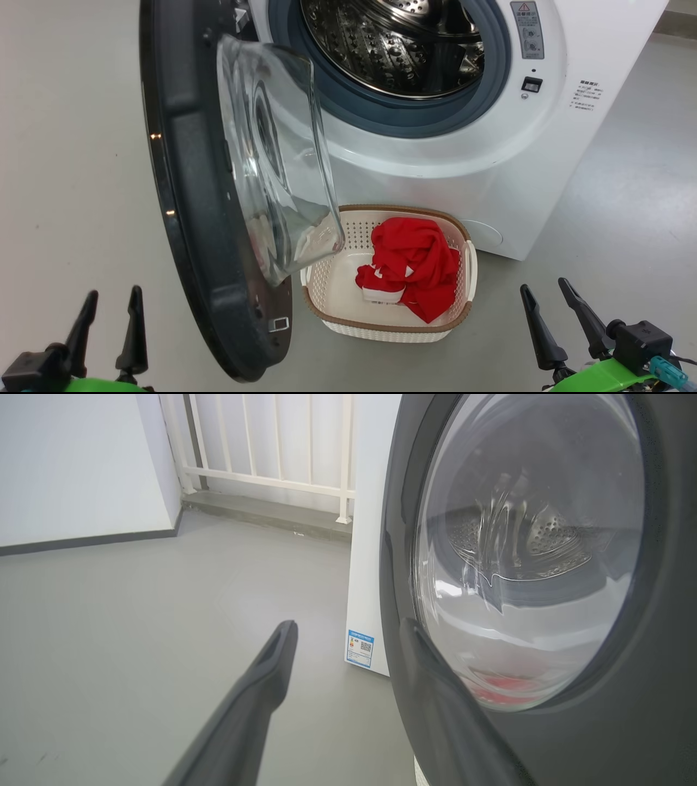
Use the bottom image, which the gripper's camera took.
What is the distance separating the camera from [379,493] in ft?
1.488
